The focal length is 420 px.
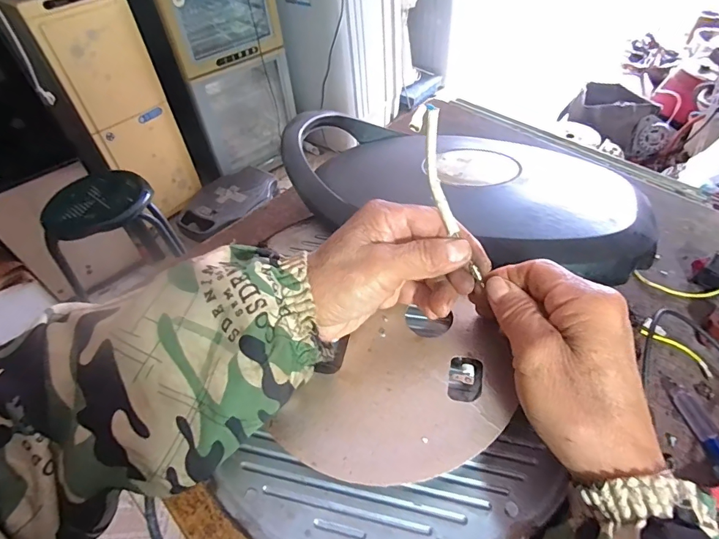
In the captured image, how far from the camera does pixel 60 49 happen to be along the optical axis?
3.951ft

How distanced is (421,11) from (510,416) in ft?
8.339

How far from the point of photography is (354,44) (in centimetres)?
174.6

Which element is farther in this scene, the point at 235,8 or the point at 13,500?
the point at 235,8

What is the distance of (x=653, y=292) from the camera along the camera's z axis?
42.6cm

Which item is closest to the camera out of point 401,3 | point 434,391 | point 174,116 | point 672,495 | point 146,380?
point 672,495

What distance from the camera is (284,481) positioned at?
0.268 metres

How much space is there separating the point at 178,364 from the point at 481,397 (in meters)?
0.190

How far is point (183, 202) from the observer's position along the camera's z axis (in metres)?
1.823

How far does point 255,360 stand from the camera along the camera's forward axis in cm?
23.8

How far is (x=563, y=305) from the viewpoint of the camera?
23.0 cm

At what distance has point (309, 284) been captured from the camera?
0.843 feet

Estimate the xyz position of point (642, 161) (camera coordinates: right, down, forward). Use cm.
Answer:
(139.8, -53.8, 207.1)

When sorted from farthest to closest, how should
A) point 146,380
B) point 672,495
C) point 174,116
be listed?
point 174,116 > point 146,380 > point 672,495

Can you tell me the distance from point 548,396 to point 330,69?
1.814 m

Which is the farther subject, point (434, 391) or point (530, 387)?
point (434, 391)

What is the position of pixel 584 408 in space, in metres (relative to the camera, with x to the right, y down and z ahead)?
(0.109, 0.067, 0.205)

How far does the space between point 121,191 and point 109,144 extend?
0.332 metres

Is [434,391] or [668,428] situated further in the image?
[668,428]

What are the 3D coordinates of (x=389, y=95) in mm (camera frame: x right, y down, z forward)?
(151, -882, 2108)

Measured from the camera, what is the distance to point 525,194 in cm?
38.5

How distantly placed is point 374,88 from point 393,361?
1.882 m

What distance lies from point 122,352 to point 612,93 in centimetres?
238.4
